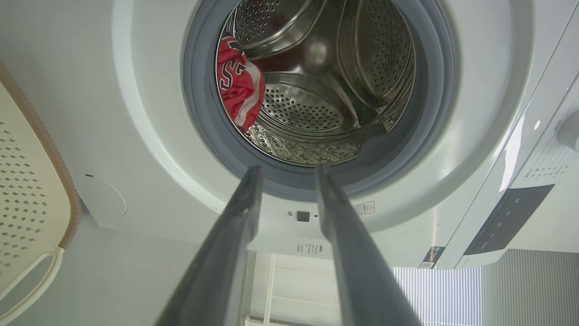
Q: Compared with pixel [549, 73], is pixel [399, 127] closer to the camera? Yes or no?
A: no
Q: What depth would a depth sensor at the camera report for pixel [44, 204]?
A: ~33.0 centimeters
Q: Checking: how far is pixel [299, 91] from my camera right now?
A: ~68.9 centimeters
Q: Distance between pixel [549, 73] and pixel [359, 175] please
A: ~24.9 centimeters
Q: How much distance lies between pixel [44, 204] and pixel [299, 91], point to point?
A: ~59.3 centimeters
